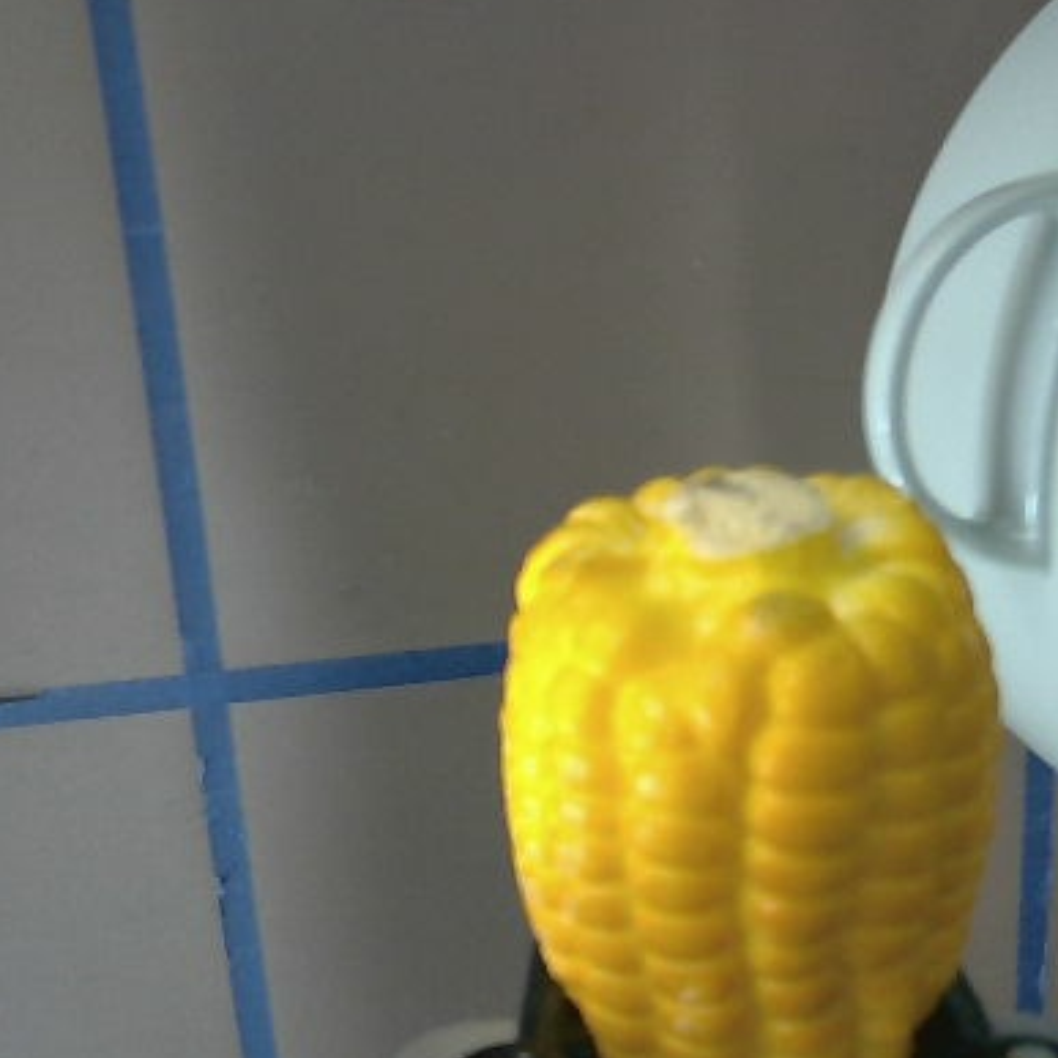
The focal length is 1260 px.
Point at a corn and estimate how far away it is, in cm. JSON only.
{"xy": [753, 736], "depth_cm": 10.5}
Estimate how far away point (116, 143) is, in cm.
30.6
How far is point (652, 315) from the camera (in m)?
0.334
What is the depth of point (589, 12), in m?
0.313
